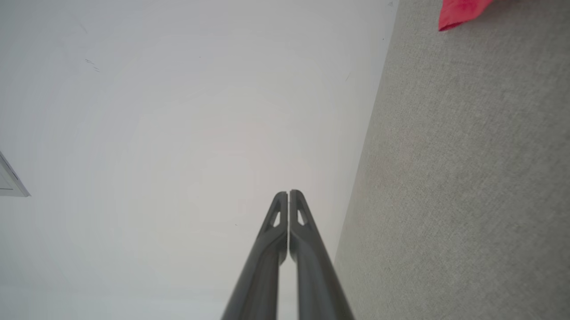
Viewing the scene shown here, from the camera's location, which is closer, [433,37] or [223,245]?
[433,37]

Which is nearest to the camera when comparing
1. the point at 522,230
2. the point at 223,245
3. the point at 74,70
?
the point at 522,230

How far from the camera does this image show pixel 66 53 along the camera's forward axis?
1.597 feet

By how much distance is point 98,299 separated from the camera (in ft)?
2.823

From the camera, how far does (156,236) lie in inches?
29.66

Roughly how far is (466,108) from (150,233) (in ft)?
2.889

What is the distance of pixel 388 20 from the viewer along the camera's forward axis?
1.528 ft

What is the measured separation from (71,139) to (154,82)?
30.9 cm

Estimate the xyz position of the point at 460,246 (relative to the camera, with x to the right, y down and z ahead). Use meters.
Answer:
(0.138, 0.068, 0.169)

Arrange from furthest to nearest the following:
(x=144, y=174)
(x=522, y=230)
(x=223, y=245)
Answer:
1. (x=223, y=245)
2. (x=144, y=174)
3. (x=522, y=230)

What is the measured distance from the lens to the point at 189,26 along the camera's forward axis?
0.475 metres

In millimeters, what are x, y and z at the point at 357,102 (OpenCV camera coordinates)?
(185, -145, 553)

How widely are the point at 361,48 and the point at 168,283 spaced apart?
3.447 feet

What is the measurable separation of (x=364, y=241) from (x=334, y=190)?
0.319 metres

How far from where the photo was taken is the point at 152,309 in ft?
3.079

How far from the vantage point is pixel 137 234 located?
747 mm

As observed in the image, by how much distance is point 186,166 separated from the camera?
2.078 feet

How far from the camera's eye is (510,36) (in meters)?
0.135

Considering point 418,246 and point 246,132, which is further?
point 246,132

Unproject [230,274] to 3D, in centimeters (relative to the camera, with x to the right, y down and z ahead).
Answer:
(-20.7, 44.5, 85.4)

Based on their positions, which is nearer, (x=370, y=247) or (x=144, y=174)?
(x=370, y=247)

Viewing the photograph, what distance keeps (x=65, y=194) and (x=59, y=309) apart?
1.853 ft

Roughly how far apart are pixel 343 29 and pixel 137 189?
71.0 cm
